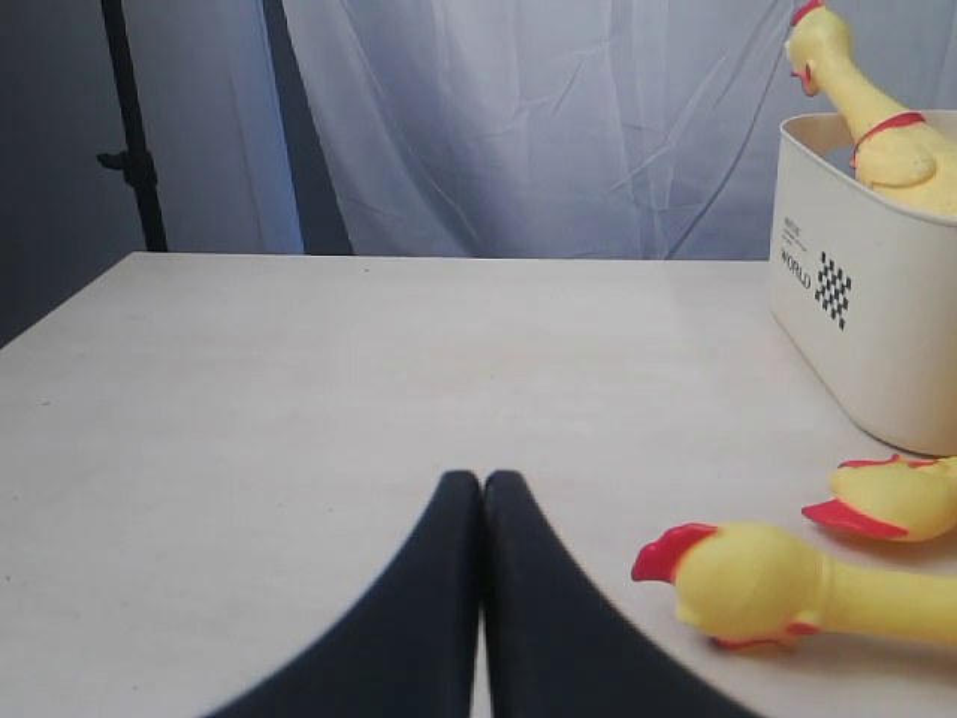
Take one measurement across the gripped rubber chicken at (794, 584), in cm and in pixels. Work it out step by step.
True size ≈ 4.5 cm
Edges: (794, 536), (794, 645)
Apparent size = 645 - 536 = 109 px
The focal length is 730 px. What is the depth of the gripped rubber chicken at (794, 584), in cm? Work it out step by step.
Depth = focal length × true size / apparent size = 730 × 4.5 / 109 = 30.1 cm
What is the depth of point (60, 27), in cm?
87.6
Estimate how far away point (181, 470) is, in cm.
44.0
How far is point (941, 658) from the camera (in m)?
0.312
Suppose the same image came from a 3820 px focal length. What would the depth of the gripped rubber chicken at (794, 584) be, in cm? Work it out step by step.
Depth = focal length × true size / apparent size = 3820 × 4.5 / 109 = 157.7 cm
